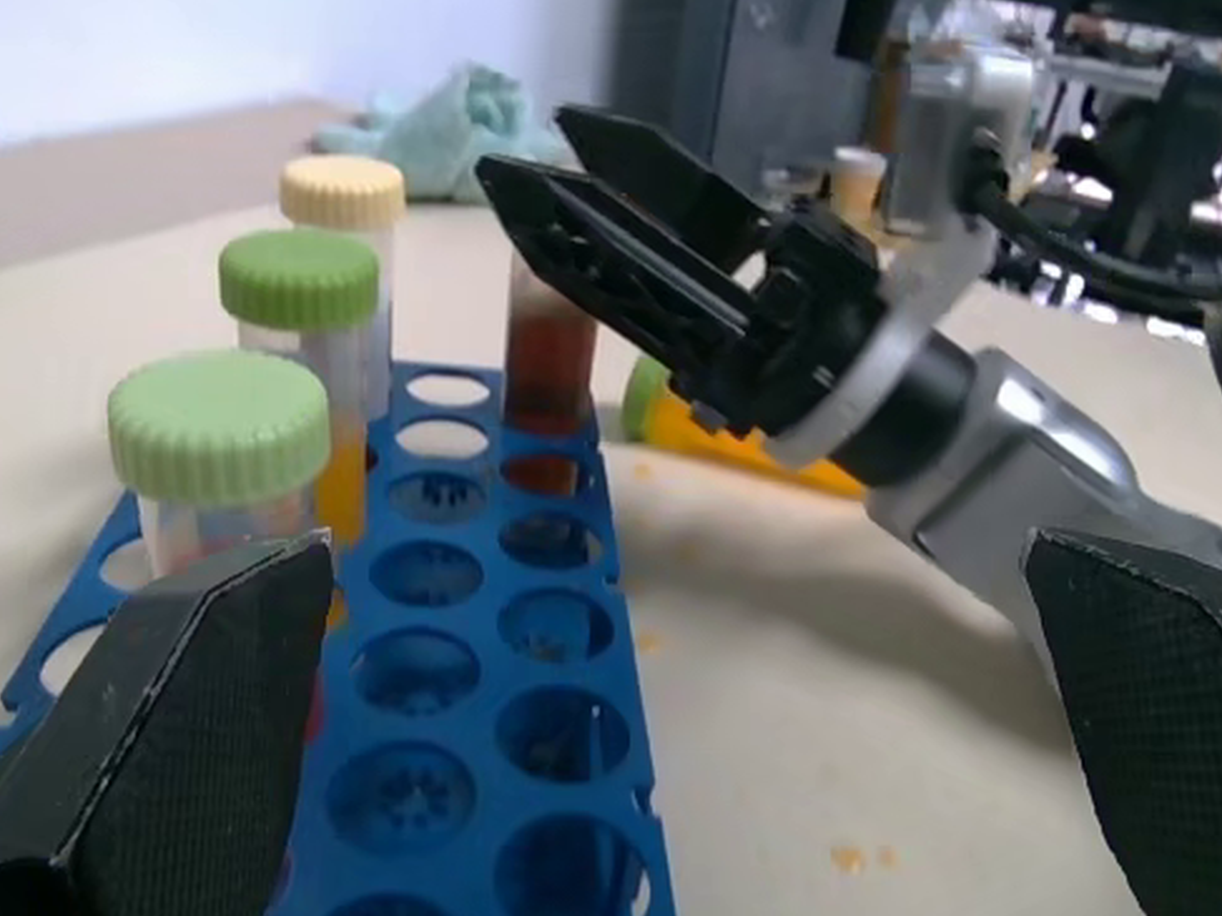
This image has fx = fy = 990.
To put the yellow tube on the opposite side of the green cap at column 214, row 430 in the camera's view, should it be moved left or right?
Answer: Left
If the arm drove the camera straight at either of the yellow tube or the green cap at column 214, row 430 at the same speed, which would leave more time to stop before impact?
Answer: The yellow tube
Which of the yellow tube or the green cap at column 214, row 430 could a straight wire from the camera reach using the shorter length?
Answer: The green cap
Would it be a mistake to describe the green cap at column 214, row 430 as being to the left of the yellow tube in this photo?
Answer: No
